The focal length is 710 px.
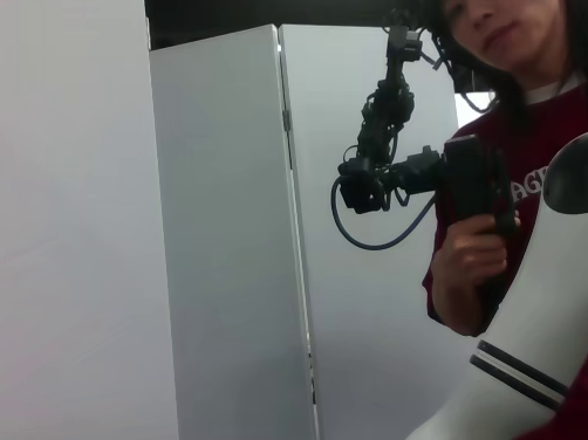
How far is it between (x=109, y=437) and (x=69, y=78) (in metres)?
0.430

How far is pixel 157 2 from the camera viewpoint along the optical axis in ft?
14.146

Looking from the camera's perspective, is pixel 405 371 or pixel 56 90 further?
pixel 405 371

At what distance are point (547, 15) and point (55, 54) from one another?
599 mm

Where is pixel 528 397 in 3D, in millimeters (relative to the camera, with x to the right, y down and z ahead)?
(196, 149, 606)

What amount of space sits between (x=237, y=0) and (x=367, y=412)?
11.472 feet

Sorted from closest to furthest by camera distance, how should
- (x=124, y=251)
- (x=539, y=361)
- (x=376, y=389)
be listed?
(x=539, y=361) < (x=124, y=251) < (x=376, y=389)

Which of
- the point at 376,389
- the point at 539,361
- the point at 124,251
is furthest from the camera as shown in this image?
the point at 376,389

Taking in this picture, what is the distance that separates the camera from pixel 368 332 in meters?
1.386

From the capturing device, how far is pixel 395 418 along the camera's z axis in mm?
1380

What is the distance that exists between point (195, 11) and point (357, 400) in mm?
3459

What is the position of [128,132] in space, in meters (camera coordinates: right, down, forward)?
(-0.205, -0.108, 0.881)

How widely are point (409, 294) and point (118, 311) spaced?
0.702 metres

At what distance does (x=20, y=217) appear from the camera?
83.2 centimetres

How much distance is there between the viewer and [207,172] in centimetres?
147.4

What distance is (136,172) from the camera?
0.876 meters

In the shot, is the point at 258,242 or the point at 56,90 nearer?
the point at 56,90

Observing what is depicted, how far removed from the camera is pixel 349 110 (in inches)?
57.09

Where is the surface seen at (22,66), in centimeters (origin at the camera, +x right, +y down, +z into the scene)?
(-32.7, -18.6, 86.1)

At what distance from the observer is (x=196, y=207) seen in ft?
4.821

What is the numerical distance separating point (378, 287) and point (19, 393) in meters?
0.762

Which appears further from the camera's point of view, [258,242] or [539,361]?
[258,242]

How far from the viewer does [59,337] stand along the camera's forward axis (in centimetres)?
81.9
